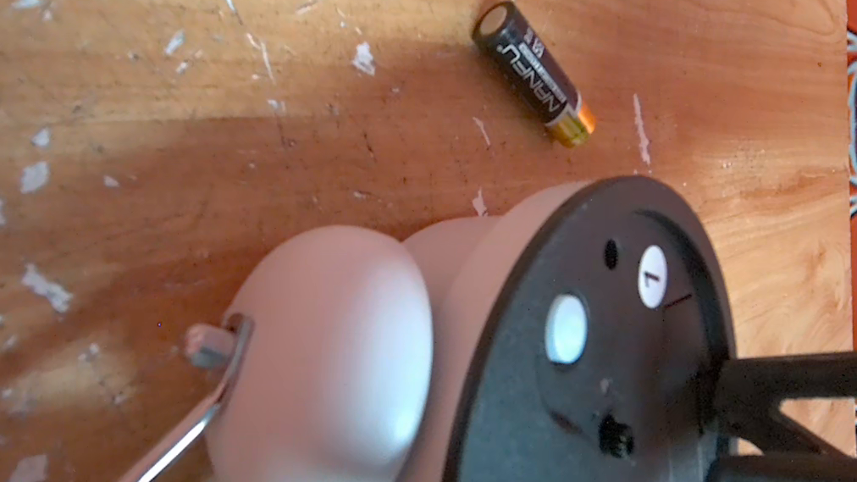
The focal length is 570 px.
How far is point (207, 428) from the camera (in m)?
0.09
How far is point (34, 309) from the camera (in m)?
0.09
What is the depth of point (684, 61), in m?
0.25
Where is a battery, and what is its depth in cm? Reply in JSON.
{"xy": [505, 34], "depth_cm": 15.0}
